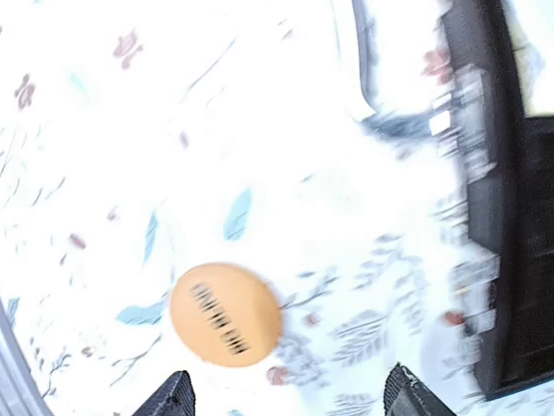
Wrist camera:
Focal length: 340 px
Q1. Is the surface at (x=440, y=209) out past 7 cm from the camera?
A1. Yes

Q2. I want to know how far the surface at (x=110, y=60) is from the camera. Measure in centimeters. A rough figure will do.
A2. 12 cm

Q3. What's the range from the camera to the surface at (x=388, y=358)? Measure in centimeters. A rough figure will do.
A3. 13 cm

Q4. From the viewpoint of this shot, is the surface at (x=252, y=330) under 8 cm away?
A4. No

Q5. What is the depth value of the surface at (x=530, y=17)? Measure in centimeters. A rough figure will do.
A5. 8 cm

